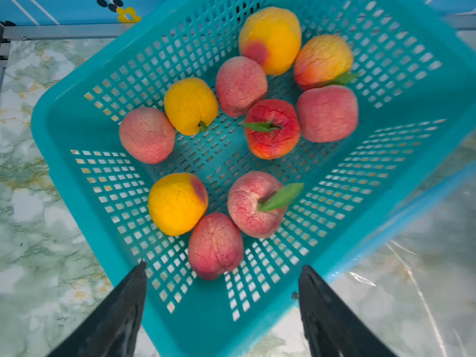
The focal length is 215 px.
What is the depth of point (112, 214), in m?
0.197
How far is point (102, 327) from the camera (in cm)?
6.3
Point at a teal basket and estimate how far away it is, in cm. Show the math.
Position in the image: (201, 327)
Edges: (97, 257), (427, 6)
Apparent size = sqrt((427 - 97)**2 + (257 - 6)**2) = 415 px
Actual size ~ 36.4 cm
Distance = focal length * actual size / apparent size = 215 * 36.4 / 415 = 18.9 cm
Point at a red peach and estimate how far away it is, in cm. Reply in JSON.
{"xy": [215, 246], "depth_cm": 21.5}
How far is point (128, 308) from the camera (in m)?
0.079
